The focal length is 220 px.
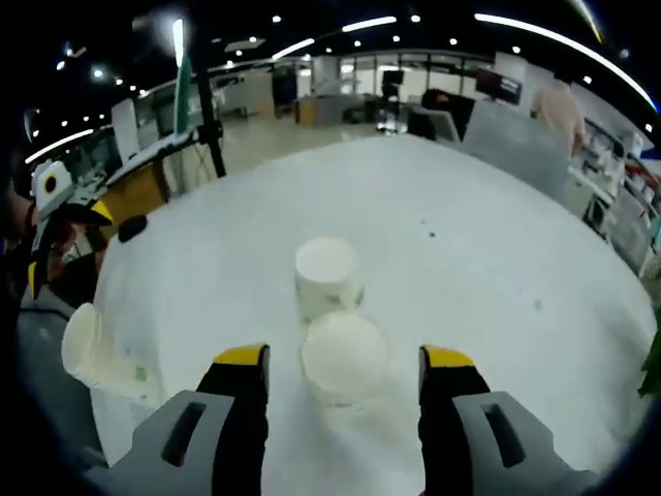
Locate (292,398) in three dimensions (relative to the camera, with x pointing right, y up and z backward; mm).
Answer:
(-42, -126, -155)

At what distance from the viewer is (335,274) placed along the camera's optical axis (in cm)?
15.8

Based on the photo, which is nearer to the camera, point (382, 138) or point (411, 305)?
point (411, 305)

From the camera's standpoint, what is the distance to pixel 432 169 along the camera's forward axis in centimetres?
54.0

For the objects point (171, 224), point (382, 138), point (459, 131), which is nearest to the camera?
point (171, 224)

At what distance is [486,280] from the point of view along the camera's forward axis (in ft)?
0.818

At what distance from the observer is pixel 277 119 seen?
4627 millimetres

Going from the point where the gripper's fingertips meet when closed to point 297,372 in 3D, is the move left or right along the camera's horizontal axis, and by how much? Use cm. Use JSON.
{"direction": "left", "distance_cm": 5.1}

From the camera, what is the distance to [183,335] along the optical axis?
0.190m

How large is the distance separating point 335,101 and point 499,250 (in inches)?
198.82

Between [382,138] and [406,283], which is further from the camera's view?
[382,138]

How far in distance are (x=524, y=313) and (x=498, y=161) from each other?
69.6 cm

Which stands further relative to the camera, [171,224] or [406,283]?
[171,224]

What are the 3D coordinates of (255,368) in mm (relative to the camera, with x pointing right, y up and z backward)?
(-37, -49, -78)

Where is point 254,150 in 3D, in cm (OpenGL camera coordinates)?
(-157.0, 182.4, -342.6)

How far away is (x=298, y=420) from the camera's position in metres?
0.141

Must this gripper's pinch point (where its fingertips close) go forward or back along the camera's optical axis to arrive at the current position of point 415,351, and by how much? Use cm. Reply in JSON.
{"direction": "forward", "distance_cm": 6.0}

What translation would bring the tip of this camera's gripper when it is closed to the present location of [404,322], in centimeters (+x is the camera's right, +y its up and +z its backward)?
(5.3, -1.8, -8.5)

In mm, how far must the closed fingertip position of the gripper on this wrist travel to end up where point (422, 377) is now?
53

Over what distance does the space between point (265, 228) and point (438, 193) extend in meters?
0.353

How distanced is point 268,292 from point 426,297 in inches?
7.19

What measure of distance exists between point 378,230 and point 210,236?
0.920ft

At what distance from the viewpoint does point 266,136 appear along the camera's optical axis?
13.292ft

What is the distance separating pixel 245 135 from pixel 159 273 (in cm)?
523.8

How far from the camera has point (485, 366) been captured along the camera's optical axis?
165mm

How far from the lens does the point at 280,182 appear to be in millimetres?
470

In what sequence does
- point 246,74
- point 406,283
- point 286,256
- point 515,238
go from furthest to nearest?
1. point 246,74
2. point 515,238
3. point 286,256
4. point 406,283
